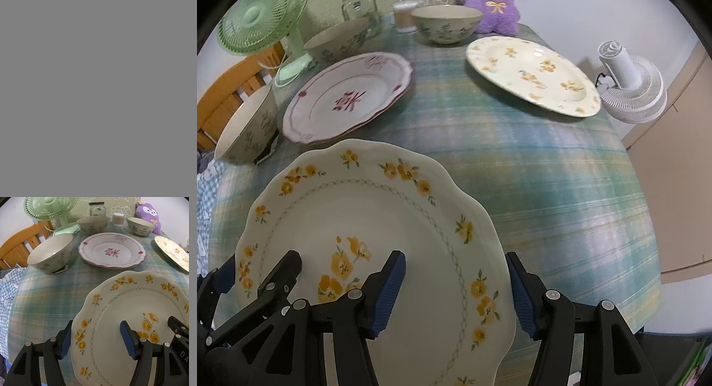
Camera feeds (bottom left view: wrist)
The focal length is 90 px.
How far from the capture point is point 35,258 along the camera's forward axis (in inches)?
7.32

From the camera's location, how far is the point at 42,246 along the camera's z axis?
20.0 cm

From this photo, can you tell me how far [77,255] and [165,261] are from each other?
0.284 meters

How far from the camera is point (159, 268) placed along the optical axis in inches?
7.88

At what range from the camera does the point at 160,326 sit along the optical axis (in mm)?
109

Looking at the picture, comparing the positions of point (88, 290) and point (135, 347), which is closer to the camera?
point (135, 347)

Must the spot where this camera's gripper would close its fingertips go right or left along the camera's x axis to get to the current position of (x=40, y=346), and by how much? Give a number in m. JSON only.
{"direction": "left", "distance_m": 0.057}

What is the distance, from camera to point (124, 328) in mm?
94

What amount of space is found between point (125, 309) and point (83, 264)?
15.9cm

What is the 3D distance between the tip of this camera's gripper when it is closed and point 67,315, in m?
0.067

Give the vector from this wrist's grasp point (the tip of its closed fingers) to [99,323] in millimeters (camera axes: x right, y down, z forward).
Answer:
(2, -2, -14)

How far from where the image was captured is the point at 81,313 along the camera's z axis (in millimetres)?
104

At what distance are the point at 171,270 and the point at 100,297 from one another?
0.254 metres

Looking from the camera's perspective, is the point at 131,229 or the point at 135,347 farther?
the point at 131,229

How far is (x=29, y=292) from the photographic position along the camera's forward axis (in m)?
0.205

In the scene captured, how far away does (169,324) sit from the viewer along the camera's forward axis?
0.329 feet

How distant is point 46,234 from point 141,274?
0.628m

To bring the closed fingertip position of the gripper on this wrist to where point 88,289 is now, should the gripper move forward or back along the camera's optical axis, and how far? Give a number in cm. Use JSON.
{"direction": "forward", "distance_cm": 5.9}

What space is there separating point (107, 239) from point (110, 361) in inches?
12.21

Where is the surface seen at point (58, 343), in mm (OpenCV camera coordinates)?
(-33, 47, 67)

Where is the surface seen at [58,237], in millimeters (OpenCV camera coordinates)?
(-99, -151, 204)

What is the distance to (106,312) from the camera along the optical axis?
12.1 centimetres

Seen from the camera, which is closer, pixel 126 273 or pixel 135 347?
pixel 135 347

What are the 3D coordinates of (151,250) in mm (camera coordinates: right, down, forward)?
(196, -150, 244)

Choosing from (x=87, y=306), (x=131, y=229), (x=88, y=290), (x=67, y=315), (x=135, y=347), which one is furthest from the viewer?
(x=131, y=229)

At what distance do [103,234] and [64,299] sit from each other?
0.233 m

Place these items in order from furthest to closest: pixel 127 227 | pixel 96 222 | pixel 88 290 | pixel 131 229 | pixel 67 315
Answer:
pixel 127 227
pixel 131 229
pixel 96 222
pixel 88 290
pixel 67 315
